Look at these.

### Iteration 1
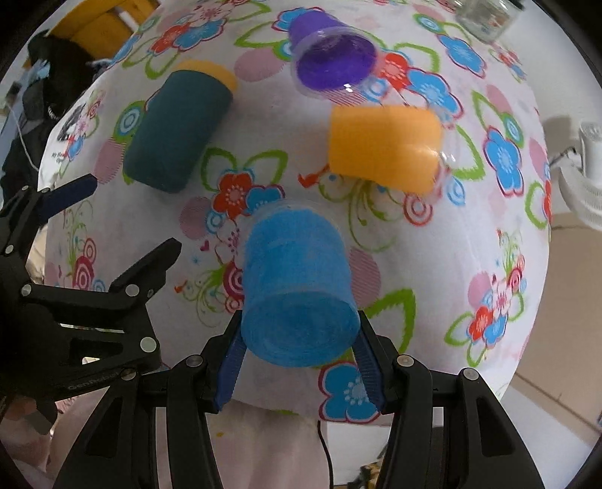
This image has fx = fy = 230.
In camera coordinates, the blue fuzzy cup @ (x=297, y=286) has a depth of 8.7 cm.

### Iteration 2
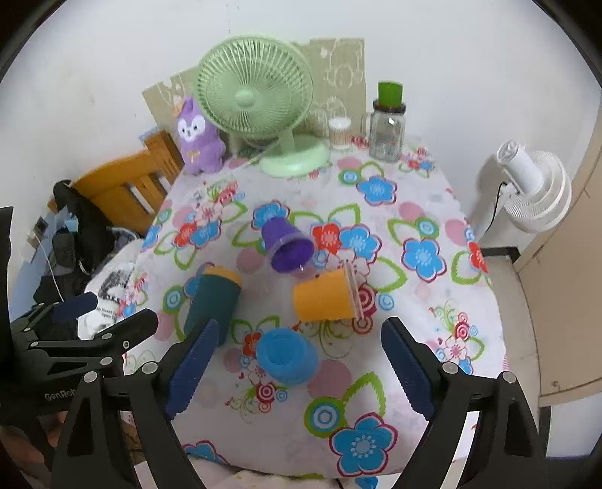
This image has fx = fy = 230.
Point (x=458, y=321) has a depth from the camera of 27.6 cm.
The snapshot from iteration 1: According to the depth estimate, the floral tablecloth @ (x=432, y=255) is 17.9 cm from the camera.
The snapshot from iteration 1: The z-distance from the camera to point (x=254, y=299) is 9.1 cm.
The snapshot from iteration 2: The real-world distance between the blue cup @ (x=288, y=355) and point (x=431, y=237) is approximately 31.5 cm.
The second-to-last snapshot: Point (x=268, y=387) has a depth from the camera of 19.1 cm.
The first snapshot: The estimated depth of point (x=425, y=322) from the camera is 18.3 cm.
